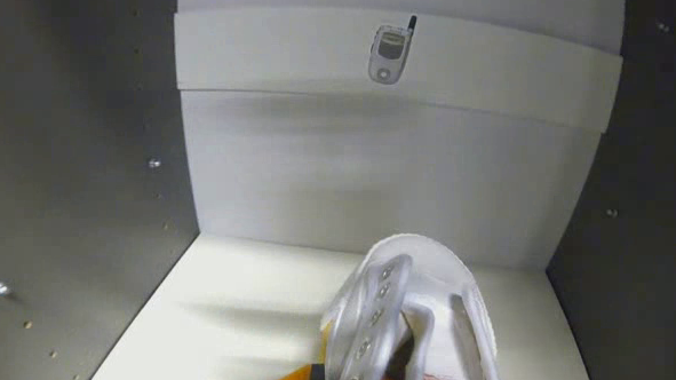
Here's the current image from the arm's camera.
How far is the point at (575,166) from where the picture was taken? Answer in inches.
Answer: ~10 in
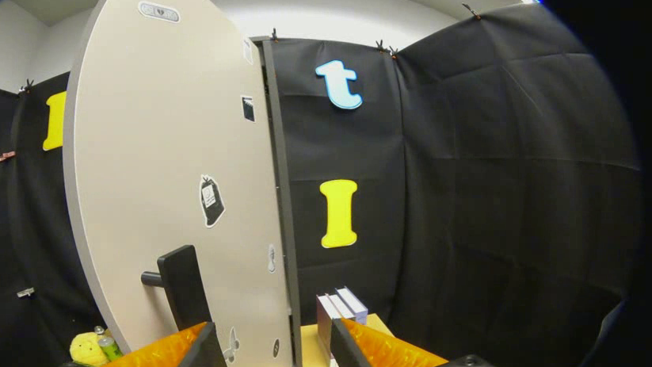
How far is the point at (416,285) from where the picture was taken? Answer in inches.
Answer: ~41 in
